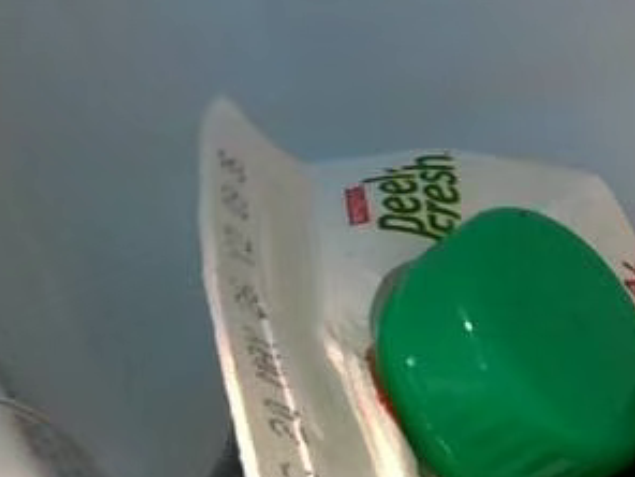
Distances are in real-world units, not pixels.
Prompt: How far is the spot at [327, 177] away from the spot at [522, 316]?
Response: Estimated: 3.0 centimetres.

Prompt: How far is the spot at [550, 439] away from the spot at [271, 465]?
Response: Estimated: 2.4 centimetres.

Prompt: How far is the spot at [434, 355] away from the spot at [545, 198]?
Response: Estimated: 4.1 centimetres.

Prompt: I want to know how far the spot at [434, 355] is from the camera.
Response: I'd say 7.3 centimetres.

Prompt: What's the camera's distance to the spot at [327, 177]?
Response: Its depth is about 9.6 centimetres.

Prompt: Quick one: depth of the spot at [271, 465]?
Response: That's 6.3 centimetres.

